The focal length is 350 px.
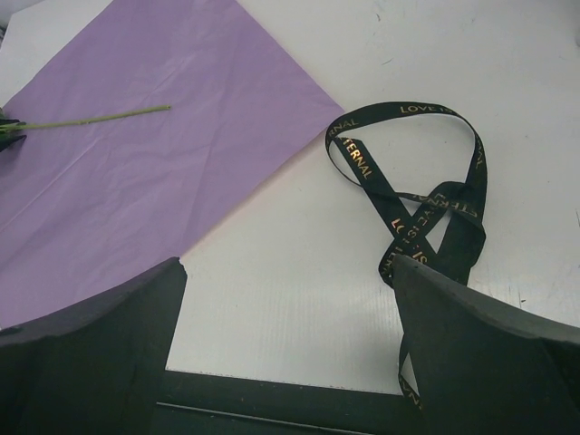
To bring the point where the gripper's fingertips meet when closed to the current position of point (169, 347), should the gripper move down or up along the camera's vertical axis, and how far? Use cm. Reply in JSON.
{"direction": "down", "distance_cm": 2.9}

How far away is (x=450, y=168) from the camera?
340 mm

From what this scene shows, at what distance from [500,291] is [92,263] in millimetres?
481

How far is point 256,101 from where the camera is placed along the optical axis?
1.458 ft

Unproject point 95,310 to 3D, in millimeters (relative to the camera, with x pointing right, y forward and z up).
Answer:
(-50, 89, -22)

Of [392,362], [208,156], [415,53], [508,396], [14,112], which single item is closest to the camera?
[508,396]

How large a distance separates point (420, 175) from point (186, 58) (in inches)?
15.21

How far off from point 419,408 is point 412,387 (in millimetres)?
17

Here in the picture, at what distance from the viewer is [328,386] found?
0.327 metres

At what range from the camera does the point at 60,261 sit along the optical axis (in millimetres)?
500

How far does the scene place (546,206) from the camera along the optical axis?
0.991ft

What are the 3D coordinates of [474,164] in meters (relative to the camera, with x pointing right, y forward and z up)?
(0.173, 0.331, 0.054)

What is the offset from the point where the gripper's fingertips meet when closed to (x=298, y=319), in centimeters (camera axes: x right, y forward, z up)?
(0.9, 20.5, -8.0)

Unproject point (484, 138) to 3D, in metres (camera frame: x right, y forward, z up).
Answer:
(0.186, 0.337, 0.081)

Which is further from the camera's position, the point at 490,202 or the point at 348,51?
the point at 348,51

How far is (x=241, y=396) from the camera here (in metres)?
0.355

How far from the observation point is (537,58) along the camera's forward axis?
0.339 meters

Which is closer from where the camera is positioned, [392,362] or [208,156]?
[392,362]

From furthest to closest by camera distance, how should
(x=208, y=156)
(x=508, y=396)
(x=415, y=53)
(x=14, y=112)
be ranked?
(x=14, y=112) → (x=208, y=156) → (x=415, y=53) → (x=508, y=396)

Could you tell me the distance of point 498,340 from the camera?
74 millimetres

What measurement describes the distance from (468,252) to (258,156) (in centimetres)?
24.5

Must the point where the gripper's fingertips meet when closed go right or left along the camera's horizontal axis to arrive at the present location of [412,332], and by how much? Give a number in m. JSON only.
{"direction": "right", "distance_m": 0.045}

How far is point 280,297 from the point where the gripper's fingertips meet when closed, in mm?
227

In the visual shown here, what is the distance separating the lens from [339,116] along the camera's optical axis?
375 millimetres

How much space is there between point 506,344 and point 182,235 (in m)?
0.403

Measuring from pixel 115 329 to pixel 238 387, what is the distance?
0.303 meters

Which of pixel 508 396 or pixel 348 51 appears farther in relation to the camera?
pixel 348 51
